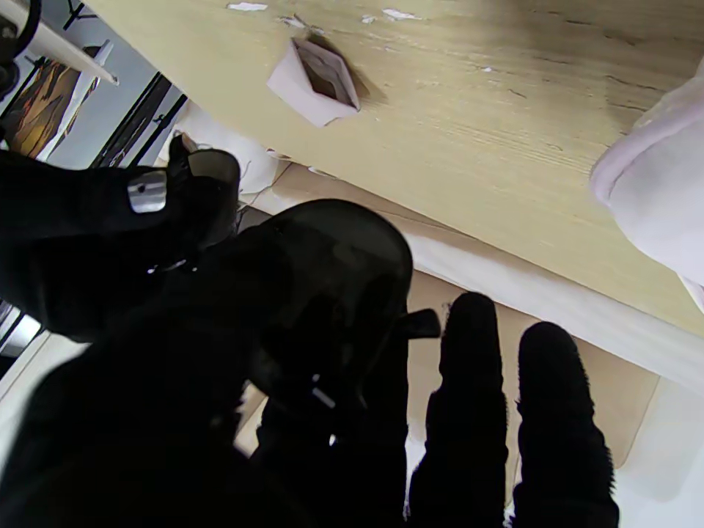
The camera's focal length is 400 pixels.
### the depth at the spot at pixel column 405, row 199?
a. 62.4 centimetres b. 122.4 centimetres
a. 62.4 centimetres

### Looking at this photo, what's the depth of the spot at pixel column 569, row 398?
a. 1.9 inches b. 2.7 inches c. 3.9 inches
c. 3.9 inches

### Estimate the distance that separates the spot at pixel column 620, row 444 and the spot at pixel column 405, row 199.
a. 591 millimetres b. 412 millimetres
b. 412 millimetres

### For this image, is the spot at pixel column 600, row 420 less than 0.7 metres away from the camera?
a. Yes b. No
a. Yes

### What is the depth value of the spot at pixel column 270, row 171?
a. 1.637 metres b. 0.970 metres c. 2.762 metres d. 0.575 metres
b. 0.970 metres

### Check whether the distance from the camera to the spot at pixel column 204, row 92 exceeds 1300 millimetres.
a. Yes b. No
b. No

